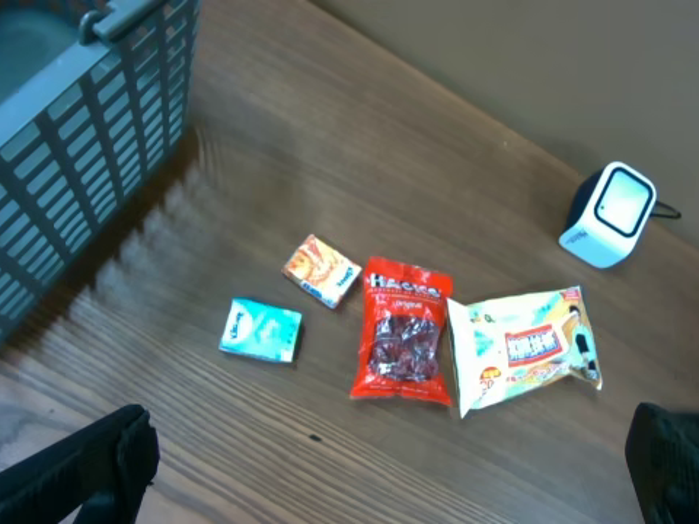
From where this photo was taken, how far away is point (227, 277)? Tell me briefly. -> Depth: 21.0 inches.
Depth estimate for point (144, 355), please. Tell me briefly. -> Its depth is about 19.3 inches.
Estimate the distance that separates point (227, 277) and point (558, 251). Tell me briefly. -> Looks like 17.6 inches.
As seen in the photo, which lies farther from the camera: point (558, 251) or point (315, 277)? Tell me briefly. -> Point (558, 251), it's more distant.
